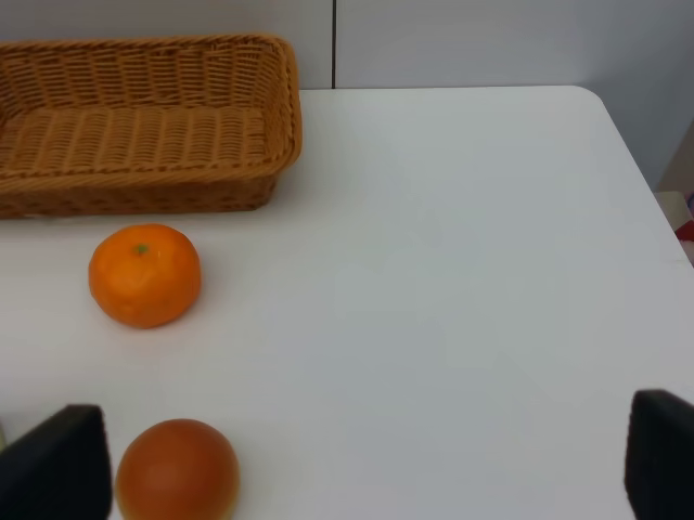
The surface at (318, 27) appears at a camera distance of 60.2 centimeters.
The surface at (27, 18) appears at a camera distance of 58.3 centimeters.
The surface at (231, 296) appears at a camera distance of 48.1 centimeters.
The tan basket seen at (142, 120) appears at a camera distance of 60.3 centimeters.
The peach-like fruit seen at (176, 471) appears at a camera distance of 32.7 centimeters.
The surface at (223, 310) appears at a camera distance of 47.2 centimeters.
